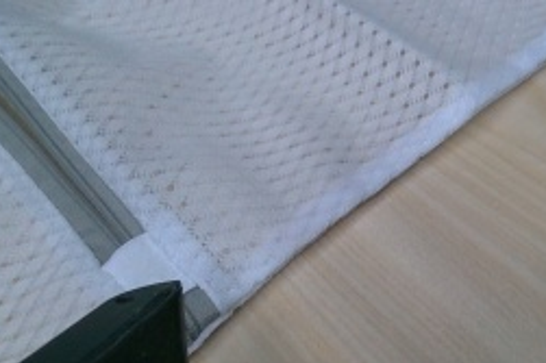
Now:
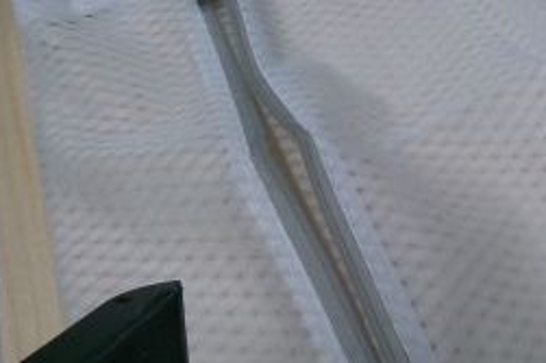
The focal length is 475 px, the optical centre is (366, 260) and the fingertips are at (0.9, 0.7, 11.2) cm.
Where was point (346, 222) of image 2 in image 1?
[16, 78]
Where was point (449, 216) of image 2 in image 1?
[136, 65]
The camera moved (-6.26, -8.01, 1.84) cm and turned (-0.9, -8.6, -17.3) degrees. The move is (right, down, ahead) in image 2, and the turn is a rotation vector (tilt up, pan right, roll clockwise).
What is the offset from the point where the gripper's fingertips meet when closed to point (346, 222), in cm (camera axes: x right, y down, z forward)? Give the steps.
Same point in image 1: (16, 78)
Lens distortion: small
Without the rotation = (16, 78) rotated by (0.9, 8.6, 17.3) degrees = (176, 6)
Shift in y = 6 − 222 = -216 px
Pixels from centre = 6 − 260 = -254 px
Depth = (focal length × move down − pixels from centre × move ahead) ÷ shift = (475 × (-8.01) − (-254) × 1.84) ÷ (-216) = (-3804.75 − (-467.36)) ÷ (-216) = -3337.39 ÷ (-216) = 15.5 cm
Right of the camera = (x − centre x) × depth ÷ focal length = (346 − 366) × 15.5 ÷ 475 = -0.7 cm
Down from the camera = (y − centre y) × depth ÷ focal length = (222 − 260) × 15.5 ÷ 475 = -1.2 cm
From the fingertips = (right, down, depth) − fingertips = (-0.7, -1.2, 15.5) − (0.9, 0.7, 11.2) = (-1.6, -1.9, 4.3) cm
Would the fingertips close on that exact spot? no
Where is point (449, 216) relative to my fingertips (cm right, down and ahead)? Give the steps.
Same point in image 1: (136, 65)
Lens distortion: small
Without the rotation = (136, 65) rotated by (0.9, 8.6, 17.3) degrees = (281, 19)
Shift in y = 19 − 216 = -197 px
Pixels from centre = 19 − 260 = -241 px
Depth = (focal length × move down − pixels from centre × move ahead) ÷ shift = (475 × (-8.01) − (-241) × 1.84) ÷ (-197) = (-3804.75 − (-443.44)) ÷ (-197) = -3361.31 ÷ (-197) = 17.1 cm
Right of the camera = (x − centre x) × depth ÷ focal length = (449 − 366) × 17.1 ÷ 475 = 3.0 cm
Down from the camera = (y − centre y) × depth ÷ focal length = (216 − 260) × 17.1 ÷ 475 = -1.6 cm
From the fingertips = (right, down, depth) − fingertips = (3.0, -1.6, 17.1) − (0.9, 0.7, 11.2) = (2.1, -2.3, 5.9) cm
Would the fingertips close on that exact spot? no
